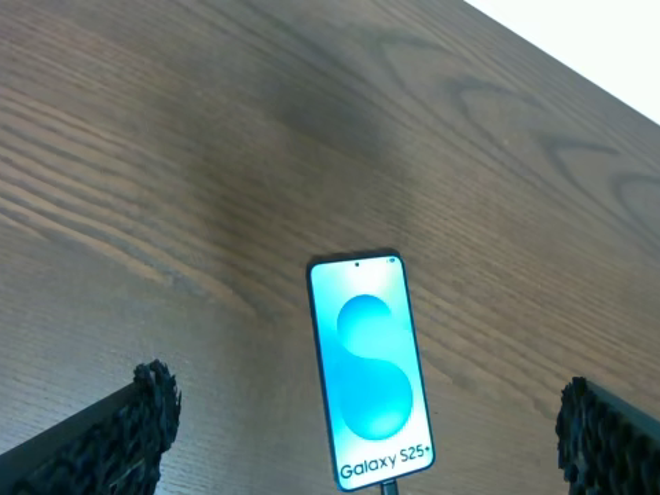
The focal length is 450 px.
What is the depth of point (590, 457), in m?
0.093
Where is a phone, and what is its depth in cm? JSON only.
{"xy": [359, 297], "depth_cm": 32.6}
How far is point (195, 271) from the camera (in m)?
0.298
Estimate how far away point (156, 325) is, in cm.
28.3
